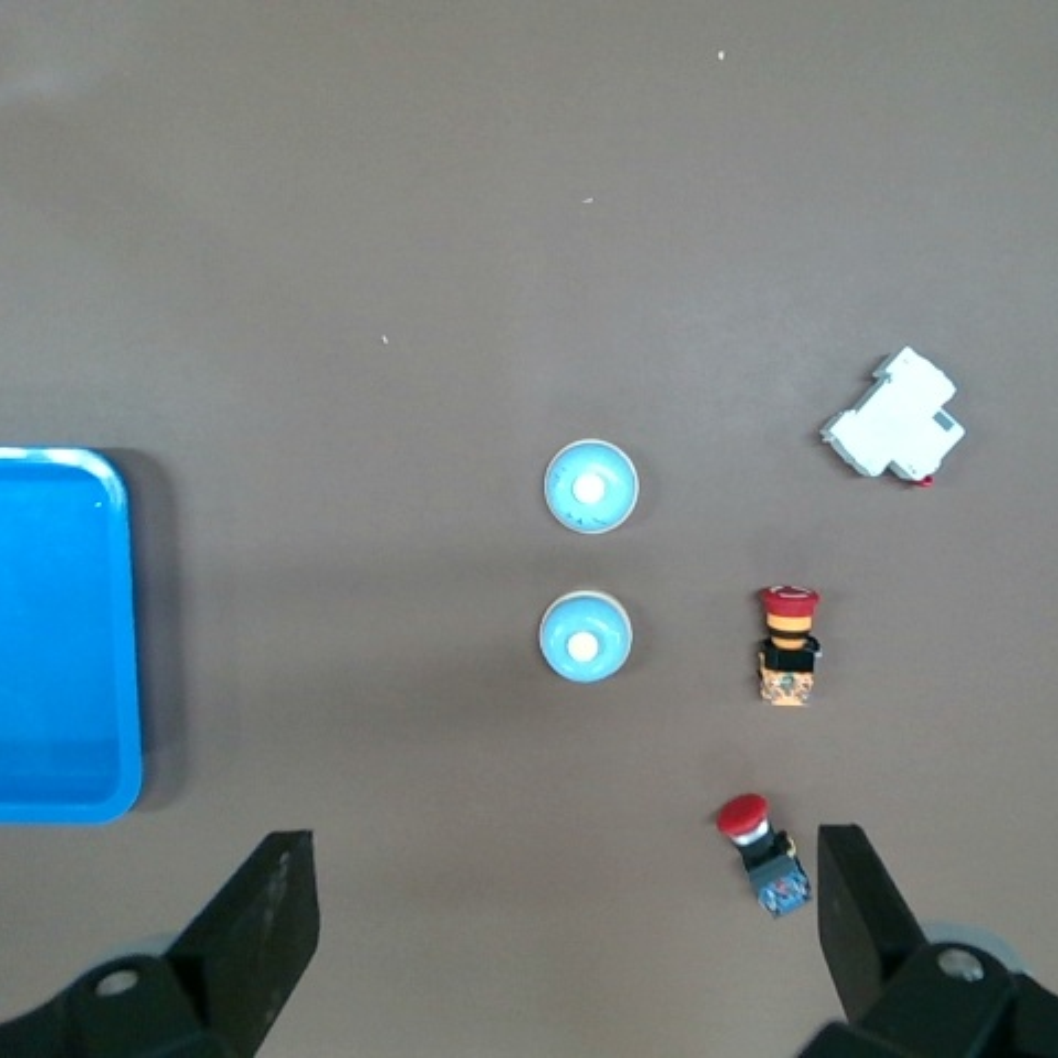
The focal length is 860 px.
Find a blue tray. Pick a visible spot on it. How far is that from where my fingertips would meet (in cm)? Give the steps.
Where the fingertips would meet: at (566, 843), depth ≈ 16.4 cm
Blue tray: at (27, 726), depth ≈ 61.6 cm
Ahead = object depth - fingertip depth = 61.6 - 16.4 = 45.2 cm
Right of the fingertips ≈ -42.3 cm
Down from the fingertips ≈ 8.2 cm
Total distance = √(ahead² + right² + down²) = √(45.2² + (-42.3)² + 8.2²) = 62.4 cm
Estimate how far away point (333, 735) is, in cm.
61.5
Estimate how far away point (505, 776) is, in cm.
61.5
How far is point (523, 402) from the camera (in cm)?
58.7
